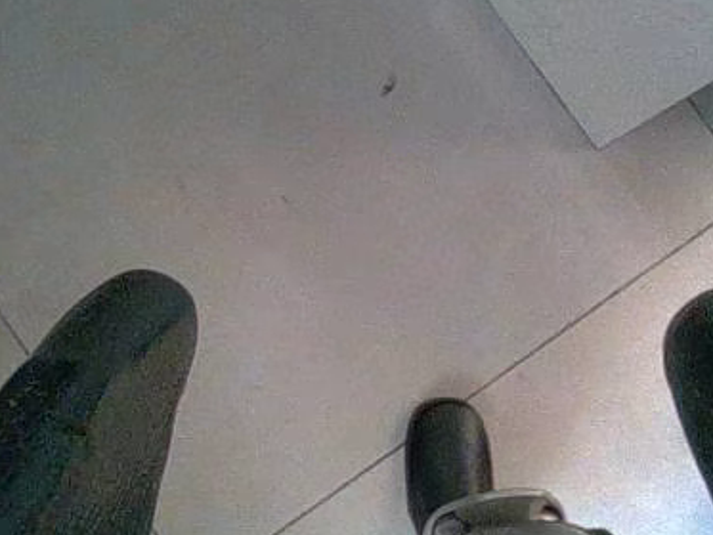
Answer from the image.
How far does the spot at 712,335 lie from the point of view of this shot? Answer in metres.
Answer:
0.094
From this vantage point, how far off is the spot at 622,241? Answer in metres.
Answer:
0.620
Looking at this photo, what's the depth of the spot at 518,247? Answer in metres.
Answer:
0.623
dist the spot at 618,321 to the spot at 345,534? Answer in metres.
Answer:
0.281
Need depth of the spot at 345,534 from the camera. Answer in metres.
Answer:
0.630
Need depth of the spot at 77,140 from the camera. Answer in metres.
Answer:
0.646
